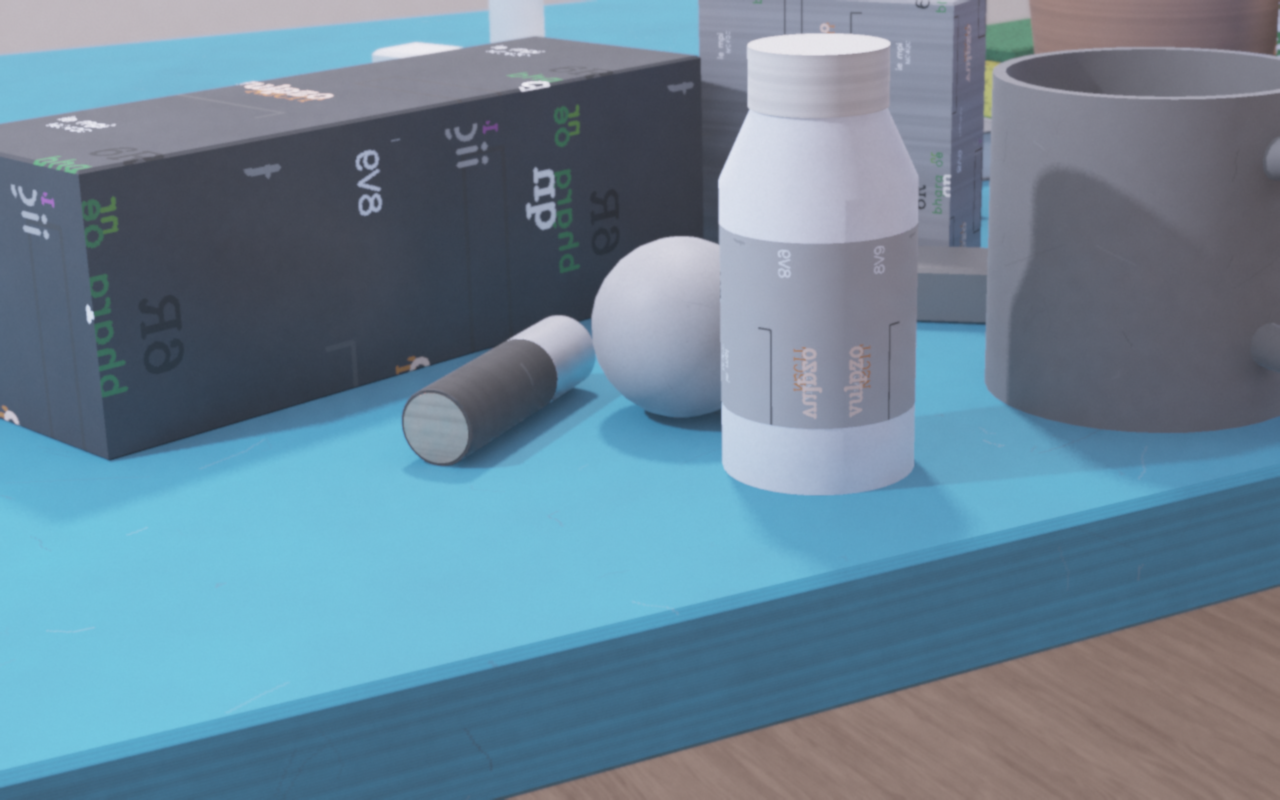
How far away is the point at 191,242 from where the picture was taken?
49.3 cm

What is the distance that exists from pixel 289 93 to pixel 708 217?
0.141m

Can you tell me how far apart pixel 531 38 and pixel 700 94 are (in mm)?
66

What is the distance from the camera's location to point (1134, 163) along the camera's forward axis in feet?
1.554

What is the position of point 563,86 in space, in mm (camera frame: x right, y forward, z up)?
(-20, 570, 84)

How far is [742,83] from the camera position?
2.042 ft

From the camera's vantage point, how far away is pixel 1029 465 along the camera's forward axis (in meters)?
0.472

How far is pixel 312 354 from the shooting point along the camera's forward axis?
1.725 feet

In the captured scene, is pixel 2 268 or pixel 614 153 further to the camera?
pixel 614 153

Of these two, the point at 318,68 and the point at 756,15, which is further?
the point at 318,68

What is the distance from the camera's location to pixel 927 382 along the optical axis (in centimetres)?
53.2

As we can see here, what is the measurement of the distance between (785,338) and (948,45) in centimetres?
17.2

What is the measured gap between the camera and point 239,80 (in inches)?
39.89

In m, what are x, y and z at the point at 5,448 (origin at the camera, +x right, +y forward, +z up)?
(-0.149, 0.500, -0.011)

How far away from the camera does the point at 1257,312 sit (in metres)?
0.487

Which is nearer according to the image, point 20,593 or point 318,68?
point 20,593

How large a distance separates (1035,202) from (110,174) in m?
0.210
